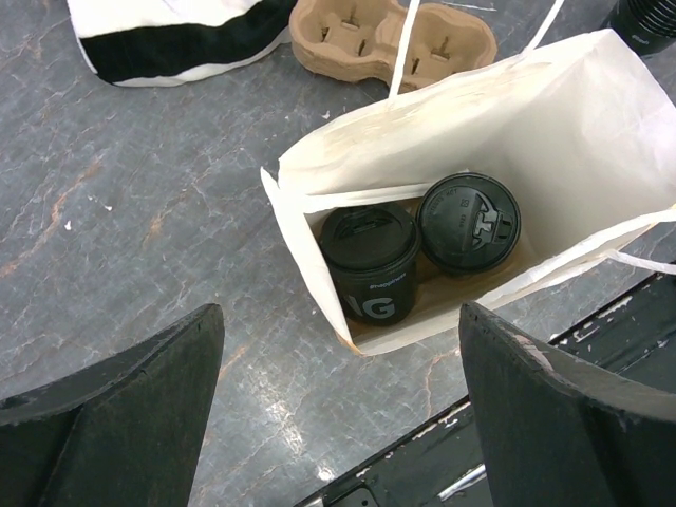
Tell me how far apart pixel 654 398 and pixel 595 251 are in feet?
0.681

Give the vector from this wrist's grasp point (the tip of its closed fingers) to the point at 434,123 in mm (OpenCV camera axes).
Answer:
(65, -107, 158)

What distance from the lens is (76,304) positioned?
493mm

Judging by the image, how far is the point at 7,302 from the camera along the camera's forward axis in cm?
49.2

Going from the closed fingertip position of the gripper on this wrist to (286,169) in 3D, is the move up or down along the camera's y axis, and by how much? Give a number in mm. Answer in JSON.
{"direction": "up", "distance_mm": 65}

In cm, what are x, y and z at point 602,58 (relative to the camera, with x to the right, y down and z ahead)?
(15.9, -11.8, 27.1)

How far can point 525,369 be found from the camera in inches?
3.67

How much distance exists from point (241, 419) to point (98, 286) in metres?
0.211

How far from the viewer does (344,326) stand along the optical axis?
0.237 m

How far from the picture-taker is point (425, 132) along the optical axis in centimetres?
31.8

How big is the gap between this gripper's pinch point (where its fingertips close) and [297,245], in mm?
97

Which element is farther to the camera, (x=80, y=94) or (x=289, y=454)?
(x=80, y=94)

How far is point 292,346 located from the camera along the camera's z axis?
490 mm

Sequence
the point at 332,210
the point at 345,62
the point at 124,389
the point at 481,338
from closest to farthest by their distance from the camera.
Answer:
the point at 124,389, the point at 481,338, the point at 332,210, the point at 345,62

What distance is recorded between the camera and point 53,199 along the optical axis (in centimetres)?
51.2

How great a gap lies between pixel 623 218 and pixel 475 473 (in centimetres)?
30.7

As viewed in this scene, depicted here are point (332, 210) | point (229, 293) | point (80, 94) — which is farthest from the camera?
point (80, 94)

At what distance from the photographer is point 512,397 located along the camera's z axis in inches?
3.98

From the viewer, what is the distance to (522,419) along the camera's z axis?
96mm

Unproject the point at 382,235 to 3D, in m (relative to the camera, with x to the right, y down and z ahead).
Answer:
(0.038, -0.015, 0.382)

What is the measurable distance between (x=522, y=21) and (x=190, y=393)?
0.612 m

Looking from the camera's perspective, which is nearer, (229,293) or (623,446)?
(623,446)

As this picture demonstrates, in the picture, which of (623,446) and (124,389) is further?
(124,389)

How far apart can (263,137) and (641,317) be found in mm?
473

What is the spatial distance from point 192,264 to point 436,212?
0.271m

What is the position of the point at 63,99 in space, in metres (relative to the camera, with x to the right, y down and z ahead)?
(-0.319, -0.179, 0.532)

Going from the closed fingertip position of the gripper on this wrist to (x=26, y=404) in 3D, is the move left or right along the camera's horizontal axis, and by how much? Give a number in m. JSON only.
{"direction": "left", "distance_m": 0.052}
